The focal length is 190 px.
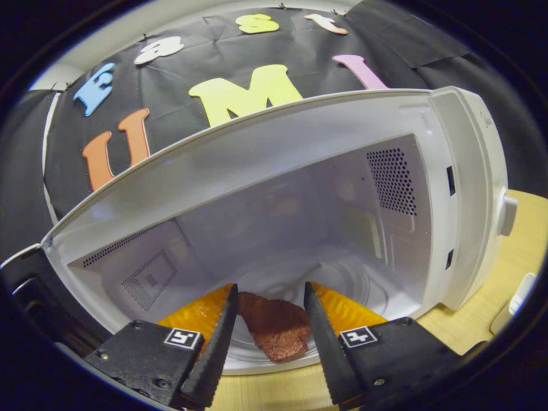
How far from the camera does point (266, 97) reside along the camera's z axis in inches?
19.96

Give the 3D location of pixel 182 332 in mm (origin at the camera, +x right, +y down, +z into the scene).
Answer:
(-40, 64, 57)

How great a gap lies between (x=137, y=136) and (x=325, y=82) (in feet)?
2.17

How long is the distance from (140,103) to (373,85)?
0.86m

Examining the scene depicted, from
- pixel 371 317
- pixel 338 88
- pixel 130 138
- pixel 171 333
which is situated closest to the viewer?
pixel 171 333

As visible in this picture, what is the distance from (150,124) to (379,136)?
0.65 meters

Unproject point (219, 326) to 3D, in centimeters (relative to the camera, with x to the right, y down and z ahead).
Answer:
(-2.8, 7.2, 7.6)

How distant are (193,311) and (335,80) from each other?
766mm

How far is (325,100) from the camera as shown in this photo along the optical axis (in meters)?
0.06

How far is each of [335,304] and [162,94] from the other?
2.472 ft

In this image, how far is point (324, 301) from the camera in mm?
105

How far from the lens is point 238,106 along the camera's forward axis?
0.50 metres

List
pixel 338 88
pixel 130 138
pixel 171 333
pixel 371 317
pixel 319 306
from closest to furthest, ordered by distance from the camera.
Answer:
1. pixel 171 333
2. pixel 371 317
3. pixel 319 306
4. pixel 130 138
5. pixel 338 88

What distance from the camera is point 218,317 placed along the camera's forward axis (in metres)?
0.09

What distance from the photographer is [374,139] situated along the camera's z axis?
0.07 meters

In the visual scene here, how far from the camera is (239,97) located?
500mm

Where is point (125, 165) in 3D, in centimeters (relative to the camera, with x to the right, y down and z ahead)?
(-47.5, -15.5, 45.4)

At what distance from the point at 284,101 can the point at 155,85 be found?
1.577 feet

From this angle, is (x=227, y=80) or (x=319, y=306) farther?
(x=227, y=80)

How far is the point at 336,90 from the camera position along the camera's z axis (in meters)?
0.51

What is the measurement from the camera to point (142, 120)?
1.479ft

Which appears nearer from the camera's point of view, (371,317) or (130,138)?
(371,317)

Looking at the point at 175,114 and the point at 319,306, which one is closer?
the point at 319,306
